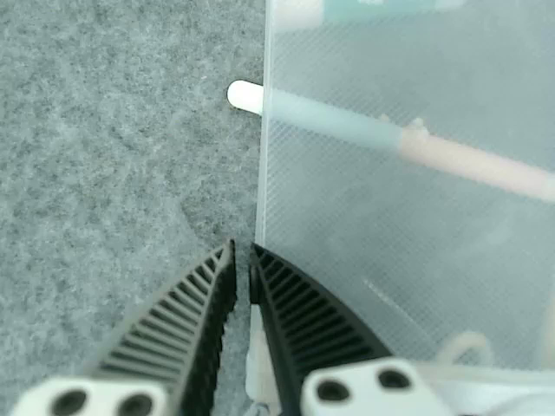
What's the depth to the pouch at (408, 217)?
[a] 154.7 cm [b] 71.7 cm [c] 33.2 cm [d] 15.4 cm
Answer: d
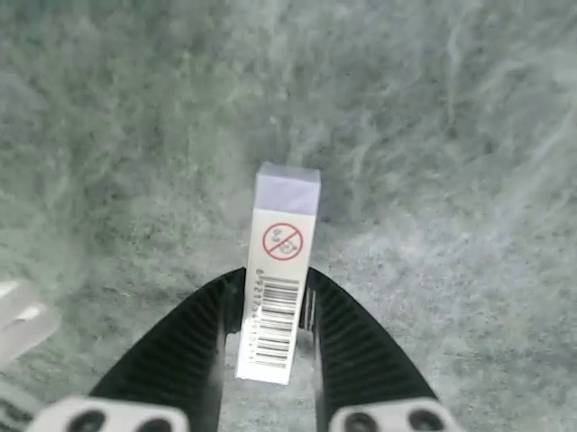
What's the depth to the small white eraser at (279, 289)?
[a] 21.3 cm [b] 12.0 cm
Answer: b
